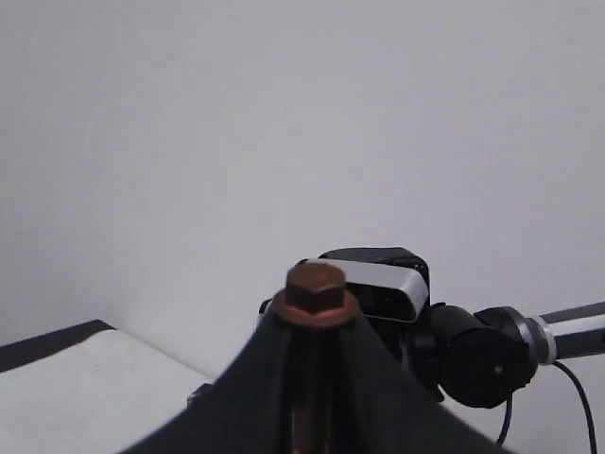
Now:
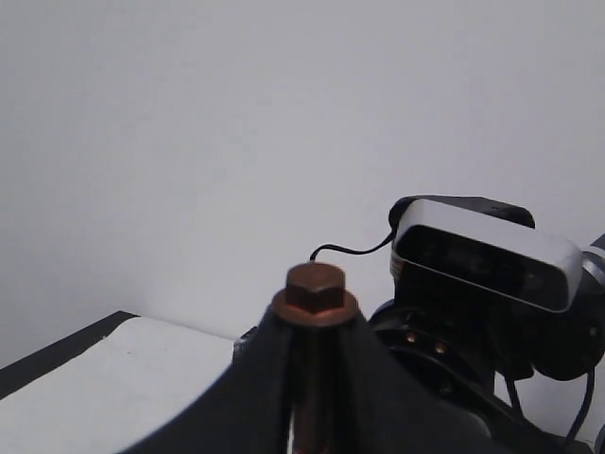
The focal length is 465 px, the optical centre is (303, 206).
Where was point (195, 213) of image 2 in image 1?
[193, 241]
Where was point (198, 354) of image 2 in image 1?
[163, 380]
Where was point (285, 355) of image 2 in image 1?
on the gripper
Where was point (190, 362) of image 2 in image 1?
[154, 387]
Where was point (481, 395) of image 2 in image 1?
moved
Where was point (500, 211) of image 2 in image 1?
moved
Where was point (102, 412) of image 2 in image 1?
[58, 421]
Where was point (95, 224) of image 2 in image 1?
[97, 231]
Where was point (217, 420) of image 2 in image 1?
on the gripper
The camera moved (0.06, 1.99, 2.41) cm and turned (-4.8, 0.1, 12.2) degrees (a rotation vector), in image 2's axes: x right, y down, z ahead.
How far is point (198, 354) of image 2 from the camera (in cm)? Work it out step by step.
Match in image 1: (163, 380)
Lens distortion: small
With the camera's turn undone = (163, 380) rotated by (4.8, -0.1, -12.2) degrees = (201, 362)
Parallax in y = 362 - 354 = 8 px, too small to triangulate
Depth ≈ 72.3 cm
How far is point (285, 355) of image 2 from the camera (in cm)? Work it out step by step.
Match in image 1: it moves with the camera, so can't triangulate
Depth ≈ 9.1 cm
